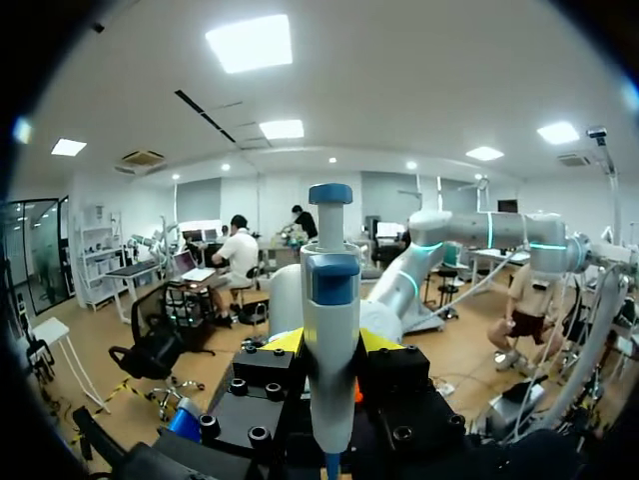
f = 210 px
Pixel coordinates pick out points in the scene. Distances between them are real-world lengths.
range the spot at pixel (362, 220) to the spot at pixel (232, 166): 3.48 metres
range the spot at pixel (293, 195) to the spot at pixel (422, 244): 4.91 metres
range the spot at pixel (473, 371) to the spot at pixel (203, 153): 5.02 metres
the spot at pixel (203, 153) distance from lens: 3.17 metres
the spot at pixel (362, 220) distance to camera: 5.43 metres
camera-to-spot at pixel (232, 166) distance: 4.08 metres
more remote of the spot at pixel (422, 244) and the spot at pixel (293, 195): The spot at pixel (293, 195)
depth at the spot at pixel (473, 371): 1.34 metres
